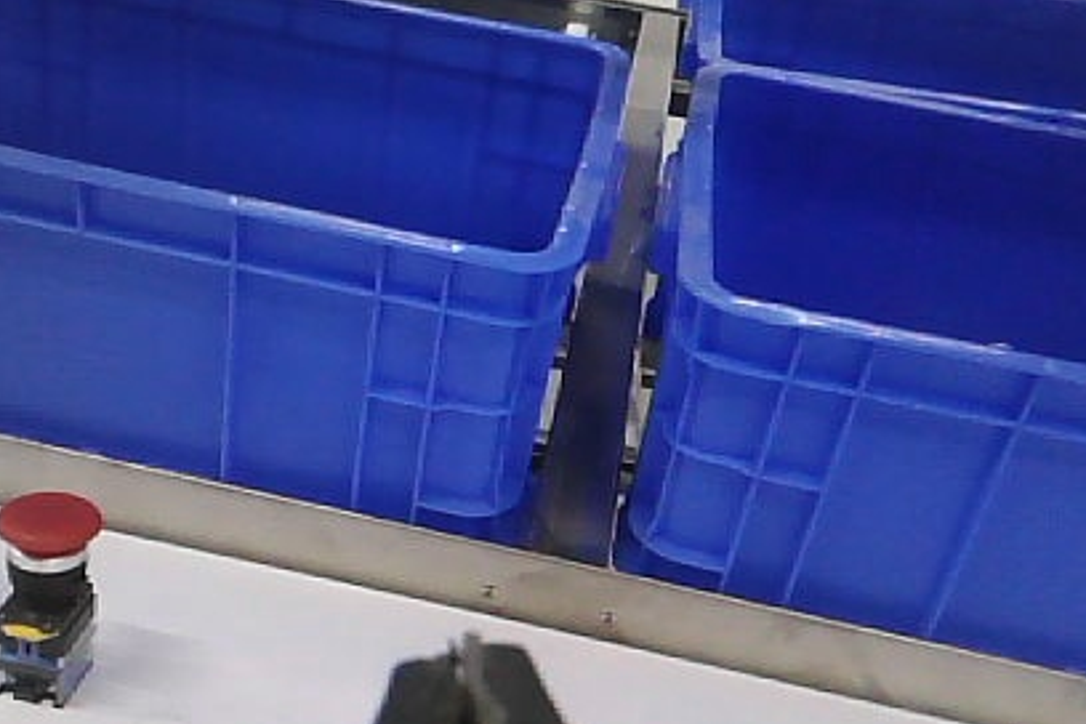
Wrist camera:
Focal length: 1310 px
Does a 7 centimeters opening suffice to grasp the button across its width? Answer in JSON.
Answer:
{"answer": true}
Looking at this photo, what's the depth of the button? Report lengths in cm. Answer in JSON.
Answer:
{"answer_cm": 49.4}
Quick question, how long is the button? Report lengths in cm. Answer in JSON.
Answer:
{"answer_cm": 8.1}
